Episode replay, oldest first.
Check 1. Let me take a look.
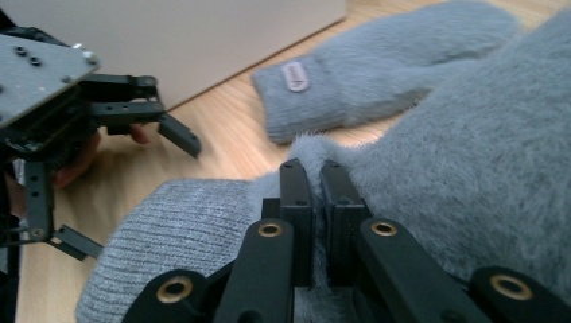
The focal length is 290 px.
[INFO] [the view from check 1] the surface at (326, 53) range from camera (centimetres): 24
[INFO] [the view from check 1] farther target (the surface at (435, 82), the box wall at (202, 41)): box wall at (202, 41)
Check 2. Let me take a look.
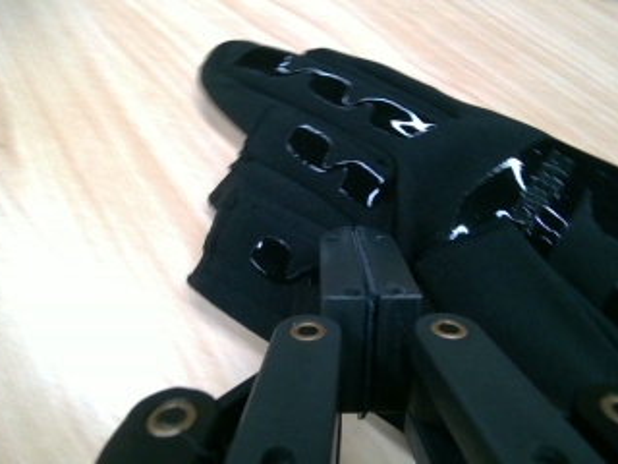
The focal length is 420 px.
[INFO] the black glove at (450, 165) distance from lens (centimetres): 12
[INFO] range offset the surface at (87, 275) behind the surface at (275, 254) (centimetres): 2
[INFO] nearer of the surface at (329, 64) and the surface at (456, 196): surface at (456, 196)
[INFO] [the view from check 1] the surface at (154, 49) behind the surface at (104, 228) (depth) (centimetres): 4
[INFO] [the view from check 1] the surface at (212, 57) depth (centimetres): 29
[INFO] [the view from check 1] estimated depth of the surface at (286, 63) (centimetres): 25
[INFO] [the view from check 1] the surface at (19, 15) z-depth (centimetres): 21
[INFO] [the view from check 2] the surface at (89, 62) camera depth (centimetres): 16
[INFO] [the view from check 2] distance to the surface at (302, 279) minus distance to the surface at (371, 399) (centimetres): 2
